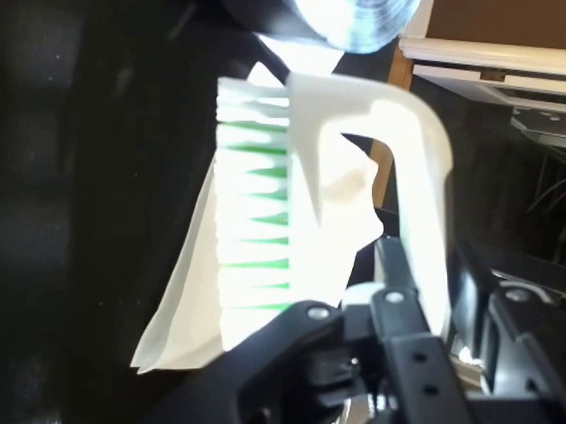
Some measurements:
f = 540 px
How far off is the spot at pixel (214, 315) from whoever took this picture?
Depth: 29.7 centimeters.
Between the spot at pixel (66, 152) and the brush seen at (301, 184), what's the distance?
I get 10.8 centimeters.
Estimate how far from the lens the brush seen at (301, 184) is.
Estimated at 15.3 centimeters.
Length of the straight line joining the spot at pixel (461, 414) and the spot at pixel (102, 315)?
Estimated: 20.2 centimeters.
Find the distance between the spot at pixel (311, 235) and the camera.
Close to 15.6 centimeters.
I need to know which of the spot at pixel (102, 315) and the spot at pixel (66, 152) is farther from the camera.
The spot at pixel (102, 315) lies farther out.
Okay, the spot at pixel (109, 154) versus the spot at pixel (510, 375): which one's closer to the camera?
The spot at pixel (510, 375), it seems.
